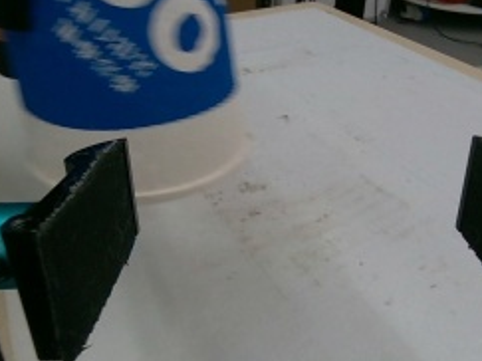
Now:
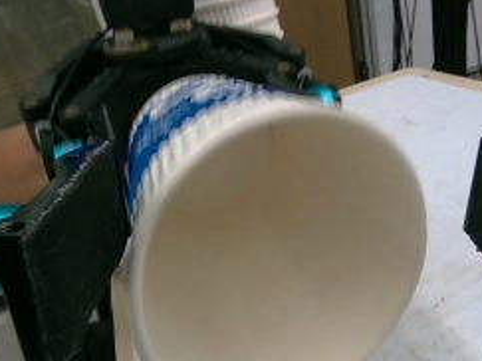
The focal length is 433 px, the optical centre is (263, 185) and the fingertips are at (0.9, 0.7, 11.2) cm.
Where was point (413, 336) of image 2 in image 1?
[296, 245]
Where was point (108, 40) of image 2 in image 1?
out of view
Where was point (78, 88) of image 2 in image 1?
out of view
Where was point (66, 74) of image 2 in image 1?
out of view
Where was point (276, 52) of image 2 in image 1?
out of view
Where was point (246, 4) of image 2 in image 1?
out of view
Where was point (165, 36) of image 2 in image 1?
out of view
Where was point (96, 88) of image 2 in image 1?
out of view
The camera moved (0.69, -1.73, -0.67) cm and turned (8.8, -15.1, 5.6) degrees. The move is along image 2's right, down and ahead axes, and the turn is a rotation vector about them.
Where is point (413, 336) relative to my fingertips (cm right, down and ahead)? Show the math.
Match in image 1: (296, 245)
Lens distortion: small
Corrected for the turn = (296, 245) rotated by (-8.8, 15.1, -5.6) degrees = (429, 311)
Disparity in y = 311 - 336 = -25 px
Pixels from centre = 311 - 185 = 126 px
Depth = (focal length * move down - pixels from centre * move ahead) / disparity = (433 * (-1.73) - 126 * (-0.67)) / (-25) = (-749.09 - (-84.42)) / (-25) = -664.67 / (-25) = 26.6 cm
Right of the camera = (x - centre x) * depth / focal length = (413 - 263) * 26.6 / 433 = 9.2 cm
Down from the camera = (y - centre y) * depth / focal length = (336 - 185) * 26.6 / 433 = 9.3 cm
From the fingertips = (right, down, depth) - fingertips = (9.2, 9.3, 26.6) - (0.9, 0.7, 11.2) = (8.3, 8.6, 15.4) cm
Between the fingers? no
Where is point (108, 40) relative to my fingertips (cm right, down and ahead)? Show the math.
Match in image 1: out of view, so can't triangulate
Estimated depth: about 19.6 cm
Right of the camera = (x - centre x) * depth / focal length = (108 - 263) * 19.6 / 433 = -7.0 cm
Down from the camera = (y - centre y) * depth / focal length = (40 - 185) * 19.6 / 433 = -6.6 cm
From the fingertips = (right, down, depth) - fingertips = (-7.0, -6.6, 19.6) - (0.9, 0.7, 11.2) = (-7.9, -7.3, 8.4) cm
Between the fingers? no
